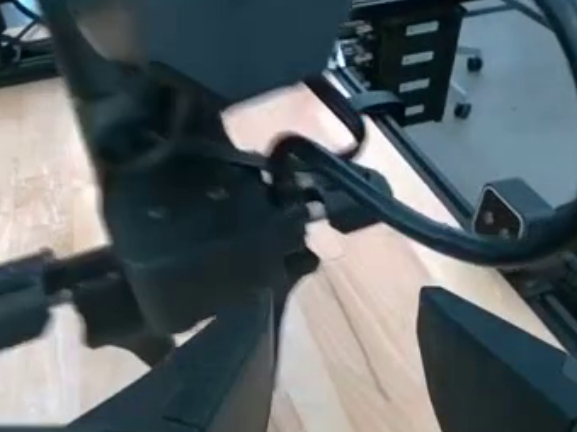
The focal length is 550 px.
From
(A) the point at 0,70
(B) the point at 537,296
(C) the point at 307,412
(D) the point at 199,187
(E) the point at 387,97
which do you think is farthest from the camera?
(A) the point at 0,70

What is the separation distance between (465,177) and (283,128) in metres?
1.385

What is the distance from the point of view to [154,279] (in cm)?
17.0

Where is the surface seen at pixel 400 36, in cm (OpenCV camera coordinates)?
(14.9, -23.8, 72.7)

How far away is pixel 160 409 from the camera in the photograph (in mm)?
61

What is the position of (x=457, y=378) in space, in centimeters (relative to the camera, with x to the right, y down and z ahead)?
(2.6, 2.5, 8.5)

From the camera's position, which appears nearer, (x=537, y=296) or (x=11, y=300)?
(x=11, y=300)

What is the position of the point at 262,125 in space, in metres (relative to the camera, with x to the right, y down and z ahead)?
(-0.024, -0.088, 0.530)

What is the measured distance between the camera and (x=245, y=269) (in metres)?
0.180

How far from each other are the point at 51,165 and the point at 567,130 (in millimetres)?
1904

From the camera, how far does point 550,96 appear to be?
6.970ft

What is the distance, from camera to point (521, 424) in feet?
0.219

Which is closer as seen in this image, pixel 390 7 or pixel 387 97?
pixel 387 97

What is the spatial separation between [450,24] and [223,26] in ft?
2.225

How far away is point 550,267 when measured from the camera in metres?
0.340

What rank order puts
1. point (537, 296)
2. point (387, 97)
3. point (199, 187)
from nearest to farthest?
1. point (199, 187)
2. point (537, 296)
3. point (387, 97)

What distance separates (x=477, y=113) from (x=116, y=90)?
2.066 metres

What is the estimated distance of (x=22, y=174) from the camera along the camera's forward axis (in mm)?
493

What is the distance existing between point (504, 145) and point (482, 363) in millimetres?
1979

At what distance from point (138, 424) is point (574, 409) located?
0.047m

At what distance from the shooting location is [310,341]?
34.1cm

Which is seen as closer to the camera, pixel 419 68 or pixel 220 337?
pixel 220 337

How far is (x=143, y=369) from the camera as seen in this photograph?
33.2 centimetres
